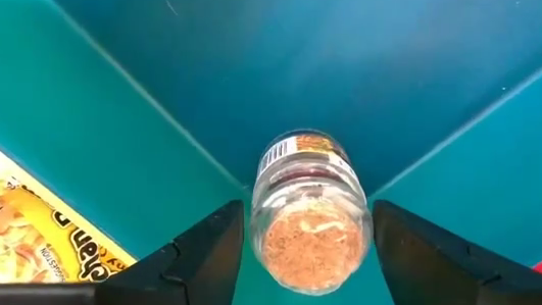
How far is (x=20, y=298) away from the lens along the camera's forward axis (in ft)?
0.11

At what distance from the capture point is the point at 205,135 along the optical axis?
149mm

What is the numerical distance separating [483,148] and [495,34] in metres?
0.05

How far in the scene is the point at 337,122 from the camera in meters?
0.14

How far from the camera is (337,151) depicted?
11.8 cm

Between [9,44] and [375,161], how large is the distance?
0.470 feet

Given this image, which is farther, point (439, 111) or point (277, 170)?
point (439, 111)

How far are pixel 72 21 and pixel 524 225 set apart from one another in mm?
179

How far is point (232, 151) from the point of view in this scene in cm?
15.2

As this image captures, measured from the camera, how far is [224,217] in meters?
0.09

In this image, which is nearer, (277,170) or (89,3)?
(277,170)

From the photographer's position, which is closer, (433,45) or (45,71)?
(45,71)

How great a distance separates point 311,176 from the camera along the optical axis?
98 mm

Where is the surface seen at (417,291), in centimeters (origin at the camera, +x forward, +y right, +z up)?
(7.7, 3.5, -3.3)

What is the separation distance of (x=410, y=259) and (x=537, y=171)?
0.219 feet

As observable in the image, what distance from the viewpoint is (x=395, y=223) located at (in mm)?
88

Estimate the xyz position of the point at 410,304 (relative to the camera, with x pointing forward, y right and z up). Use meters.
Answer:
(0.081, 0.035, -0.038)
